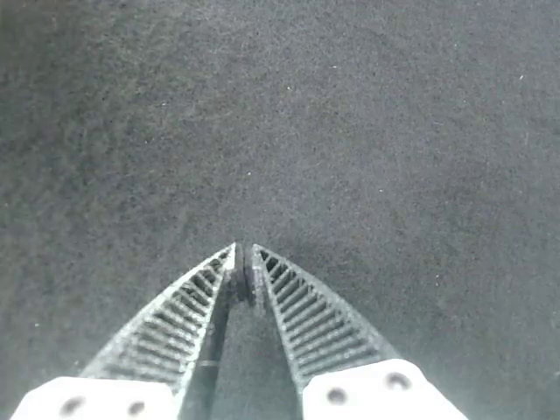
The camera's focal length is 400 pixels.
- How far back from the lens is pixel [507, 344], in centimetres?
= 16.6
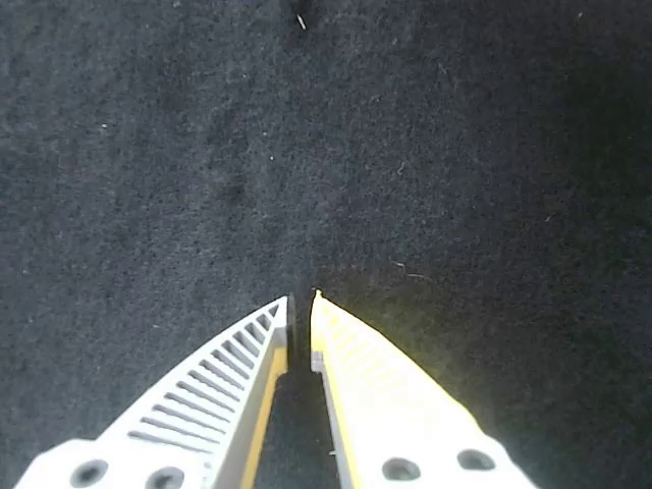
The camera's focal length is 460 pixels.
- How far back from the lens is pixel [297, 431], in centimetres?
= 13.6
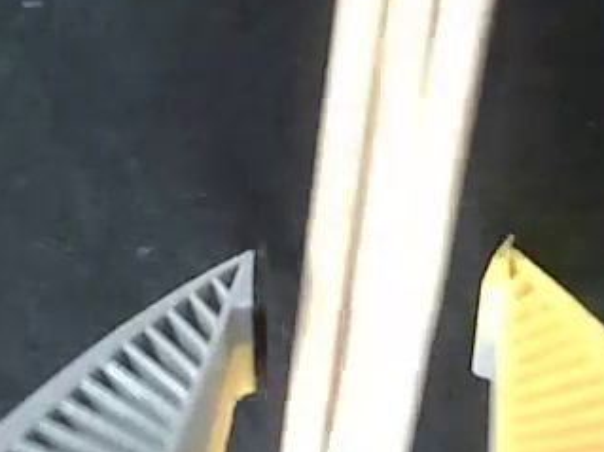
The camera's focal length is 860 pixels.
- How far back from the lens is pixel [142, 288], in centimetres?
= 14.7
